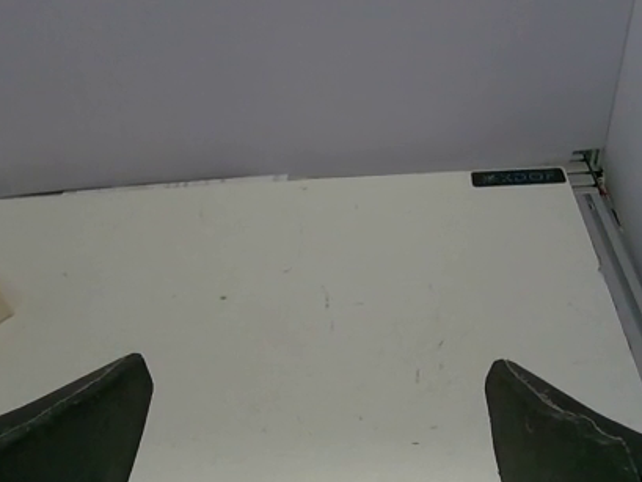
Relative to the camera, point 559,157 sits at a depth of 0.802 metres.
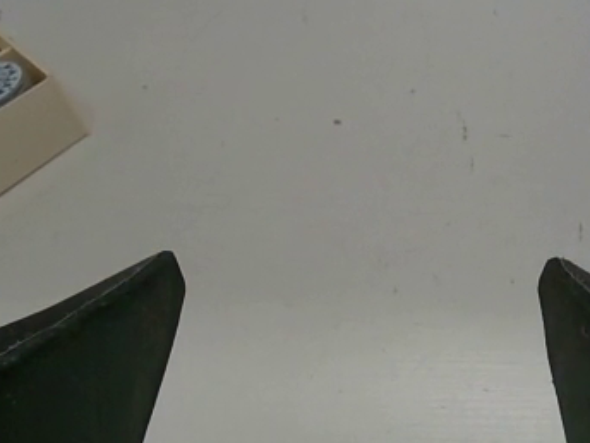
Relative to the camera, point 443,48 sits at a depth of 0.614 metres.
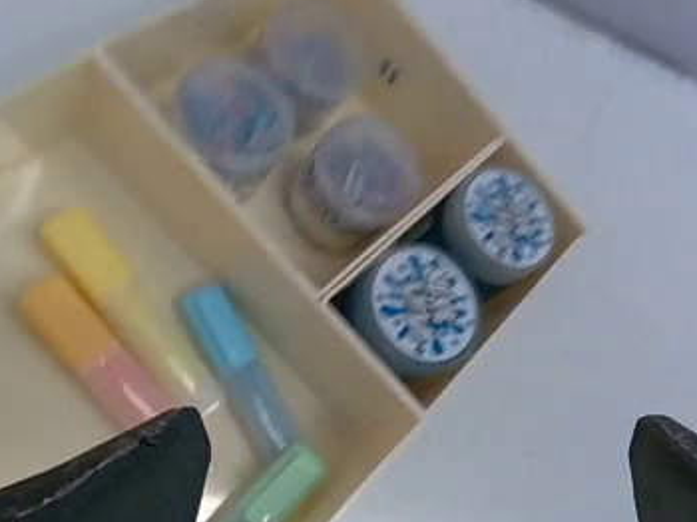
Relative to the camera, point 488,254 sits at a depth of 0.415 metres.
